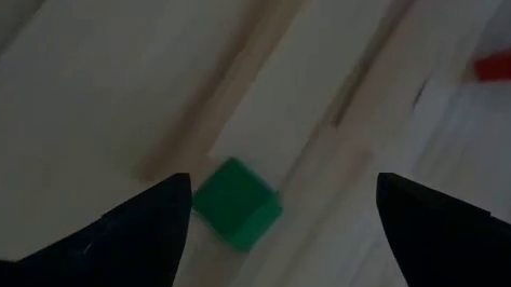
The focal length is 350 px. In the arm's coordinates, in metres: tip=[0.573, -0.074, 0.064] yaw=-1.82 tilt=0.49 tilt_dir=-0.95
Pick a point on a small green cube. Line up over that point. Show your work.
Small green cube: pixel (236, 202)
Going straight down, the gripper lands at: (231, 166)
Gap right in the image ≈ 0.003 m
Gap up in the image ≈ -0.018 m
Image right, in the arm's axes = (cos(yaw), sin(yaw)) = (cos(-1.82), sin(-1.82)) = (-0.247, -0.969)
Image up, in the arm's axes = (-sin(yaw), cos(yaw)) = (0.969, -0.247)
Move = gap right × image right + gap up × image up = 0.003 × (-0.247, -0.969) + (-0.018) × (0.969, -0.247) = (-0.018, 0.002) m
Goal = tip + move = (0.573, -0.074) + (-0.018, 0.002) = (0.555, -0.072) m
Distance to move = √((-0.018)² + 0.002²) = 0.018 m
Lined up before moving (within 0.02 m)? 0.018 < 0.02, so yes
